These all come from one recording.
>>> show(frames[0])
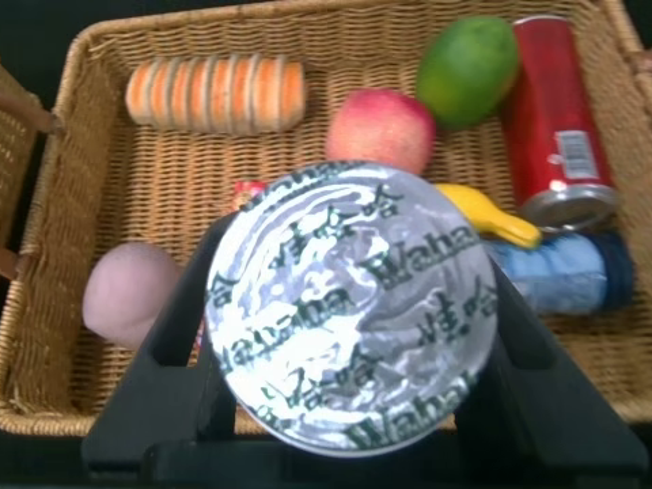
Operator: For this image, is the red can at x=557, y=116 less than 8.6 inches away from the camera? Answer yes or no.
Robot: no
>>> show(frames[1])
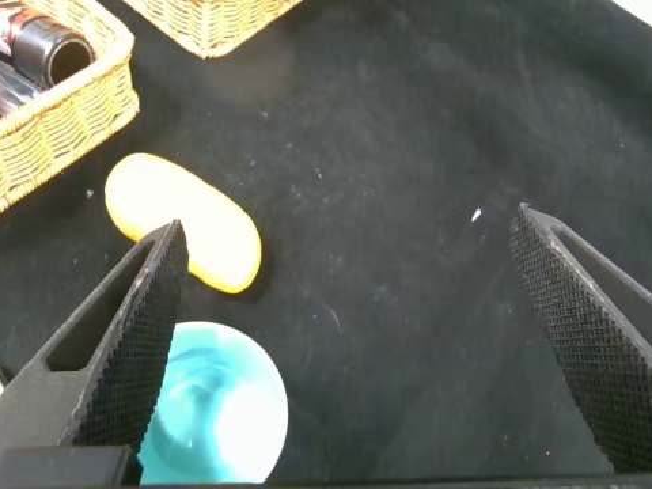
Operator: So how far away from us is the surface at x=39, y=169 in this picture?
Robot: 11.5 inches
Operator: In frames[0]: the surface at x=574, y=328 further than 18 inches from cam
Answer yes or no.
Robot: no
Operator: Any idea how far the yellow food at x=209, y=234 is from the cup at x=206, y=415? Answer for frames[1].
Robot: 4.4 inches
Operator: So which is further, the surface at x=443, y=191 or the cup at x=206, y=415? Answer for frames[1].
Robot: the surface at x=443, y=191
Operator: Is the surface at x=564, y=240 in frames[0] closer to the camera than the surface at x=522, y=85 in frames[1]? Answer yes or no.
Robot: yes
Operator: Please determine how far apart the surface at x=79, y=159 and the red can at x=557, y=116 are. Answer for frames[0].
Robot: 13.1 inches
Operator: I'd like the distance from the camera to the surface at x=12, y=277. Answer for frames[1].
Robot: 10.6 inches
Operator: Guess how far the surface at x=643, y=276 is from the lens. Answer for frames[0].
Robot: 11.5 inches
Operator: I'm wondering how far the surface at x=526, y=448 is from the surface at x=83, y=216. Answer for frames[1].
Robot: 13.8 inches
